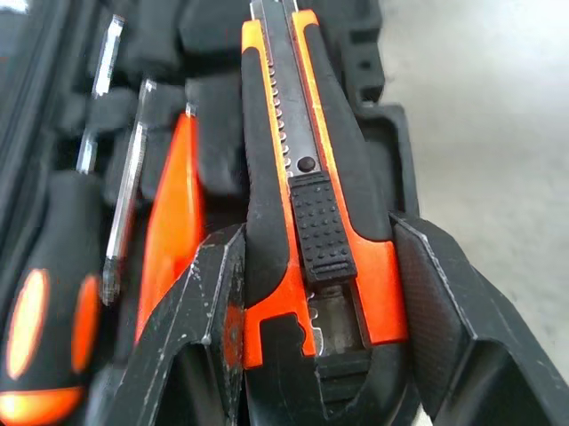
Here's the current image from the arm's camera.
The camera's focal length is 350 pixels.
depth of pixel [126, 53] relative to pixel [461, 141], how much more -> roughly 29 mm
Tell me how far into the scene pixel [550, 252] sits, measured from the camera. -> roughly 109 mm
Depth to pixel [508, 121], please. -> roughly 129 mm
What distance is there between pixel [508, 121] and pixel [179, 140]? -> roughly 122 mm
